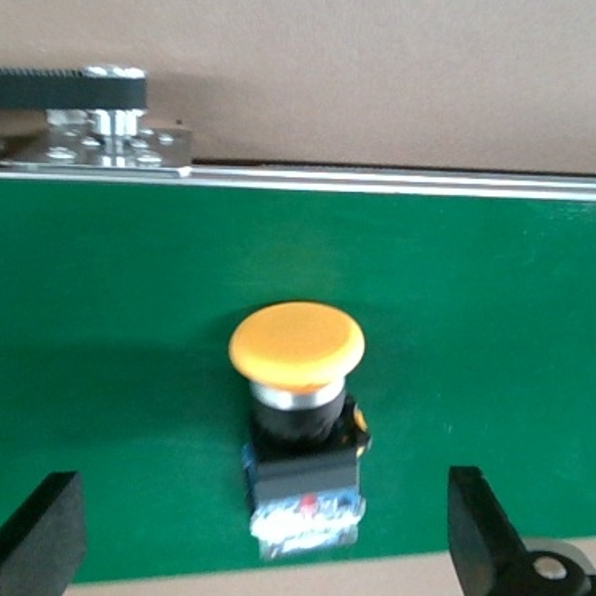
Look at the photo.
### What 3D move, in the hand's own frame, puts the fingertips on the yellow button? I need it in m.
Right: 0.006 meters, then up: 0.033 meters, then forward: 0.019 meters

